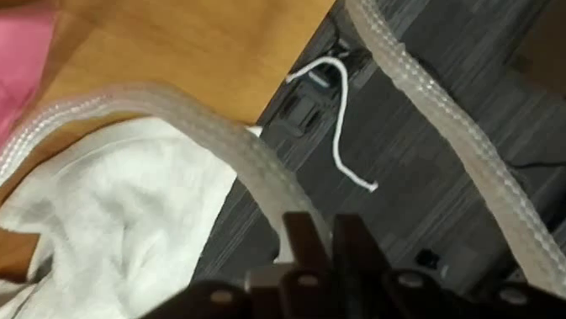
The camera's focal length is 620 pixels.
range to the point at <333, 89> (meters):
1.80
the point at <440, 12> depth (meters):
1.73
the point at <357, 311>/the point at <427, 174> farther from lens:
point at <427, 174>
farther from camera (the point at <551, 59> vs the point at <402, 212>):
point at <402, 212>
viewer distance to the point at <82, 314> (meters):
0.43
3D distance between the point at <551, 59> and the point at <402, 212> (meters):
0.67
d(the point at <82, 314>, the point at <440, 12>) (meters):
1.51
